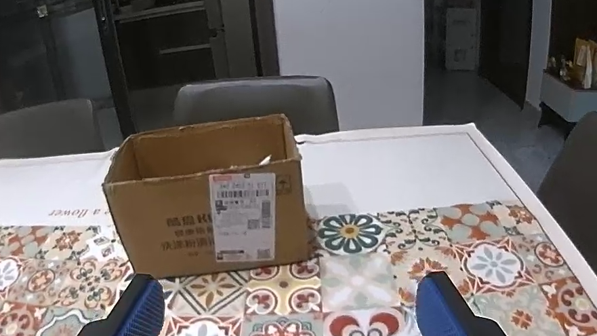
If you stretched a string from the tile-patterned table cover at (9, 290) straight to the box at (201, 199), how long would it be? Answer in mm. 347 mm
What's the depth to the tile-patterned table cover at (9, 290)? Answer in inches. 19.5 in
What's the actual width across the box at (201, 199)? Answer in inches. 8.9 in
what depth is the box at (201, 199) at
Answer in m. 0.462 m
